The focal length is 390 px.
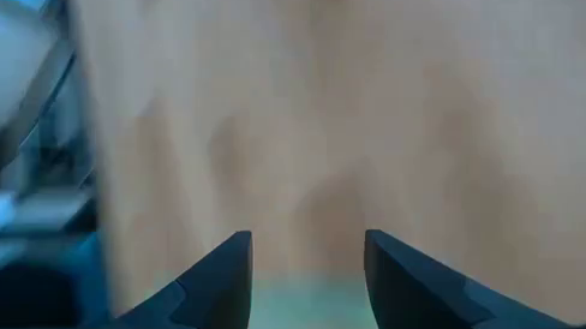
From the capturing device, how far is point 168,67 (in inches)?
10.71

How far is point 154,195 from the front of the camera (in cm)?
26.7

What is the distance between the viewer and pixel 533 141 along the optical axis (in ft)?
0.44

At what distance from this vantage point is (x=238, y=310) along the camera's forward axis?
0.08 meters

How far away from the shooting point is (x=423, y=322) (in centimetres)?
7.3

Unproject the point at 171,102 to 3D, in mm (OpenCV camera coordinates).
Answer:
(-84, -43, 267)

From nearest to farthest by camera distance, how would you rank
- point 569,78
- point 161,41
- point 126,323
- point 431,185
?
1. point 126,323
2. point 569,78
3. point 431,185
4. point 161,41

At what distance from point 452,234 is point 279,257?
84 mm

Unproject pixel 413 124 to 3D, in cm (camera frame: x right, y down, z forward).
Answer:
(4.9, -1.6, 16.1)

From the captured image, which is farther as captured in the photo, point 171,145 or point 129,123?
point 129,123

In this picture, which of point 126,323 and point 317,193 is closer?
point 126,323

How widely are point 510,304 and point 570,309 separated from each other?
3.15 inches

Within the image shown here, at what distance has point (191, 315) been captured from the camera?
0.06 meters

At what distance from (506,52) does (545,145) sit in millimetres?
36

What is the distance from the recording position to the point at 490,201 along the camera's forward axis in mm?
141

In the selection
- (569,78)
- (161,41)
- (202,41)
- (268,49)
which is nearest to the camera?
(569,78)

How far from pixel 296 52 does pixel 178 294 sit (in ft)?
0.52

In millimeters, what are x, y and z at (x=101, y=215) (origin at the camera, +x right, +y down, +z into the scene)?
(-157, 42, 310)

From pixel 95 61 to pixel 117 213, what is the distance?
0.476ft

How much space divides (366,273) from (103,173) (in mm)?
277

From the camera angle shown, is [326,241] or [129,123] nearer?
[326,241]

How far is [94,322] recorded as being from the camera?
29.5 cm

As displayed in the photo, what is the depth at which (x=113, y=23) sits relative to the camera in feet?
1.08
